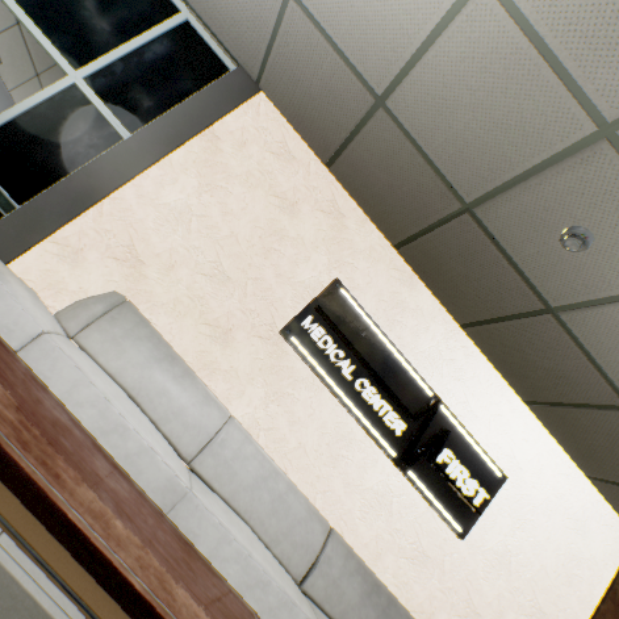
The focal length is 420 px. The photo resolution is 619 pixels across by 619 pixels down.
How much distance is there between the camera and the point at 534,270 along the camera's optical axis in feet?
10.6

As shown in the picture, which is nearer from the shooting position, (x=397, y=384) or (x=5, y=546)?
(x=5, y=546)

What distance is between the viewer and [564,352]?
11.7 ft

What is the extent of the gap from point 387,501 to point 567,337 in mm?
1962

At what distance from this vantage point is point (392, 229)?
157 inches

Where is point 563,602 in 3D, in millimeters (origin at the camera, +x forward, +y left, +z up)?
(4190, -2351, -2757)

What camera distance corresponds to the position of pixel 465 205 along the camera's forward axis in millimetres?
3262

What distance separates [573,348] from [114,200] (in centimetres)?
381

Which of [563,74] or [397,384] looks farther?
[397,384]

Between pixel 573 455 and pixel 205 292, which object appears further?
pixel 573 455

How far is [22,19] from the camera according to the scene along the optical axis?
331 cm

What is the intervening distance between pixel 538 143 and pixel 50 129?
11.6 ft

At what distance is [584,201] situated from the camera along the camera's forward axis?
8.72 ft

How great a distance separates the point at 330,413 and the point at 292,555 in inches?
44.4

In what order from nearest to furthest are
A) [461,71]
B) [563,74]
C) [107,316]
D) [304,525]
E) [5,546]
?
[5,546]
[563,74]
[461,71]
[107,316]
[304,525]

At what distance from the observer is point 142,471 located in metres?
2.24

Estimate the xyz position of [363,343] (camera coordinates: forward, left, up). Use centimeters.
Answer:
(383, -46, -31)

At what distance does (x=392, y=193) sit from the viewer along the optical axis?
12.1ft

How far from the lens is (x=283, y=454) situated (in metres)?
3.46

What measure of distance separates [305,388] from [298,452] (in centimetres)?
53

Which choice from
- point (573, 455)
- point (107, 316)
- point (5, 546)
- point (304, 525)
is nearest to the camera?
point (5, 546)

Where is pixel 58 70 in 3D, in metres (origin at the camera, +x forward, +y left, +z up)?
(6.35, 4.01, 3.80)

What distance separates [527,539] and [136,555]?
14.2 feet
